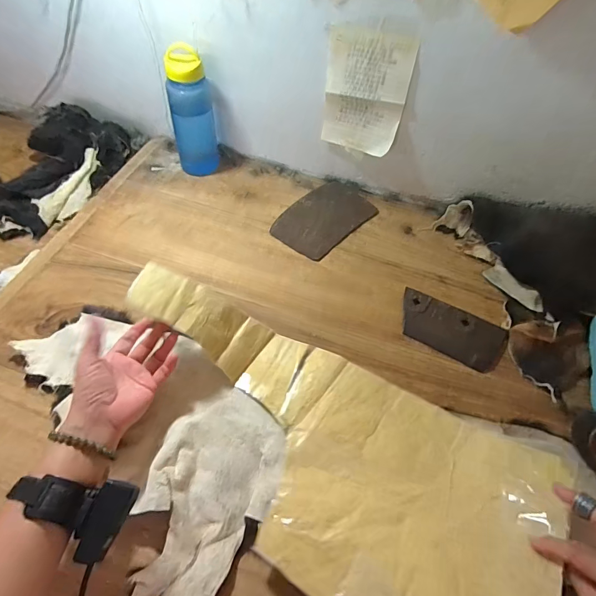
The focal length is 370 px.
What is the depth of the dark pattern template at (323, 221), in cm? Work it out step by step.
Opposite edges: (288, 247), (358, 191)
True size ≈ 18.0 cm
Apparent size = √((358 − 288)² + (247 − 191)²) = 90 px
Depth = focal length × true size ÷ apparent size = 370 × 18.0 ÷ 90 = 74.0 cm
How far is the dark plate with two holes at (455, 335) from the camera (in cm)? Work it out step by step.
Opposite edges: (402, 310), (503, 355)
True size ≈ 18.1 cm
Apparent size = √((503 − 402)² + (355 − 310)²) = 111 px
Depth = focal length × true size ÷ apparent size = 370 × 18.1 ÷ 111 = 60.3 cm
